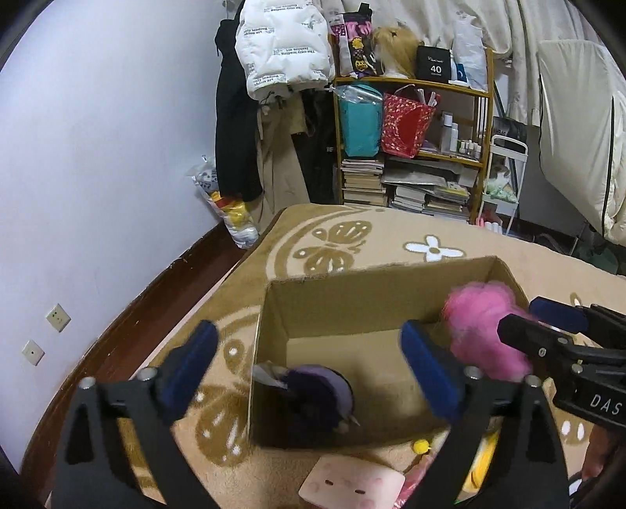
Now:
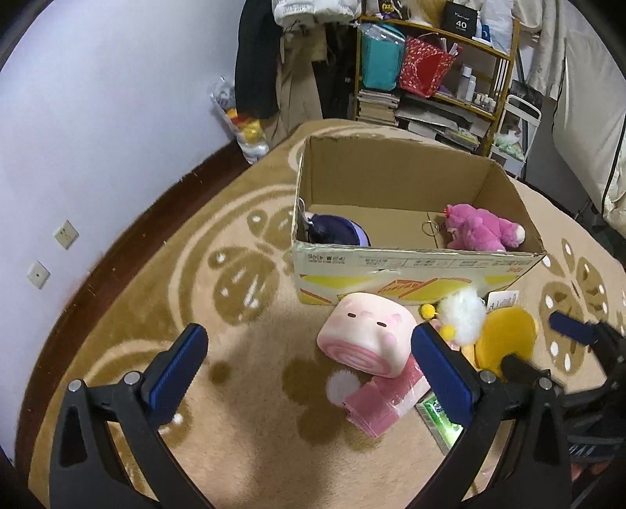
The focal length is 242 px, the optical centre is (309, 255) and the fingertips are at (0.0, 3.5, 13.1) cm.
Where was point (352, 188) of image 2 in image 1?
[332, 322]
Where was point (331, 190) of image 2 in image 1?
[309, 324]
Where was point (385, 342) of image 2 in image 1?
[364, 506]
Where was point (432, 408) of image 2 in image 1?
out of view
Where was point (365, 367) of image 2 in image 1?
out of view
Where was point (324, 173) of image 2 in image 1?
[297, 313]
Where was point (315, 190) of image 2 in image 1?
[289, 327]
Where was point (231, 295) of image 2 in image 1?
[213, 438]
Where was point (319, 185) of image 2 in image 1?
[293, 322]
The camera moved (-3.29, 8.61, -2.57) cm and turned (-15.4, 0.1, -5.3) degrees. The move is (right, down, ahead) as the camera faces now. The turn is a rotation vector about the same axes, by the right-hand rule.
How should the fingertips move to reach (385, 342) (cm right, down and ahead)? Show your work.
In image 1: (364, 506)
Lens distortion: too large to triangulate
Depth by eye ~ 16.6 cm
Right of the camera ~ 5.7 cm
Down from the camera ~ 6.4 cm
Offset = (right, down, depth) - fingertips = (5.7, 6.4, 16.6) - (0.0, 3.5, 13.1) = (5.7, 2.9, 3.5) cm
Between the fingers? no
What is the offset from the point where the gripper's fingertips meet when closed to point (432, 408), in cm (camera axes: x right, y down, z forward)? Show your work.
In image 1: out of view, so can't triangulate
Depth by eye ~ 16.1 cm
Right of the camera ~ 10.8 cm
Down from the camera ~ 13.5 cm
Offset = (right, down, depth) - fingertips = (10.8, 13.5, 16.1) - (0.0, 3.5, 13.1) = (10.8, 10.0, 3.0) cm
Between the fingers? no
